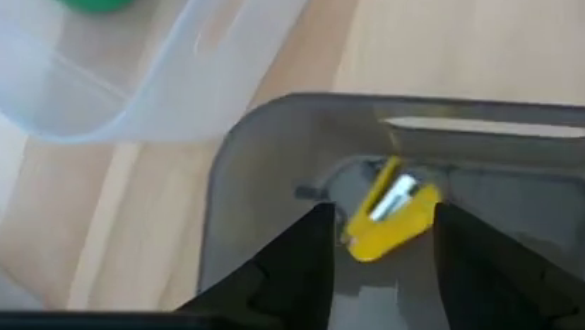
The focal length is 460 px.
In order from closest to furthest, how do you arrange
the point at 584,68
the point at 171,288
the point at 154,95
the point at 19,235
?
1. the point at 154,95
2. the point at 584,68
3. the point at 171,288
4. the point at 19,235

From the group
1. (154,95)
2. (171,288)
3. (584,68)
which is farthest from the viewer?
(171,288)

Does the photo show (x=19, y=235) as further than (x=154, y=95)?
Yes

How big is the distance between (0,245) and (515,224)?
238 mm

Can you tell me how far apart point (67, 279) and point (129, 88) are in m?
0.094

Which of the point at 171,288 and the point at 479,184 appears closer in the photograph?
the point at 479,184

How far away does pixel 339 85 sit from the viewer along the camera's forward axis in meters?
0.196

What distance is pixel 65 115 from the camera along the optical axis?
233 millimetres

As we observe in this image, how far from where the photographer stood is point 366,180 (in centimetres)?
18.8

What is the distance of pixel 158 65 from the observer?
5.17 inches

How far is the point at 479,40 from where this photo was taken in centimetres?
18.1

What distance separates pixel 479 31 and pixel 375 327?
129mm

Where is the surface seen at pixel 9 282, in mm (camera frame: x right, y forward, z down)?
(-133, 233, 55)

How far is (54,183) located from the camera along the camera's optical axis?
0.760 ft

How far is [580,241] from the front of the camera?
167mm

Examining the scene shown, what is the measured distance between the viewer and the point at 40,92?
23.8cm

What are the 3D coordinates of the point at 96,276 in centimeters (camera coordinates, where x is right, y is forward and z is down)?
(-8.9, 22.2, 5.1)

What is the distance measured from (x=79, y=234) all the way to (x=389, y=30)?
170 millimetres

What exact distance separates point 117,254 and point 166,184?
0.039m

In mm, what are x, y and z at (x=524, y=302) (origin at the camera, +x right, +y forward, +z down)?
(32, 61, 19)

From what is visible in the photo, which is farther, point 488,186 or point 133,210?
point 133,210

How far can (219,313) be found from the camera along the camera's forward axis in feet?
0.192

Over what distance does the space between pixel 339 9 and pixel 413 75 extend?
0.146 feet
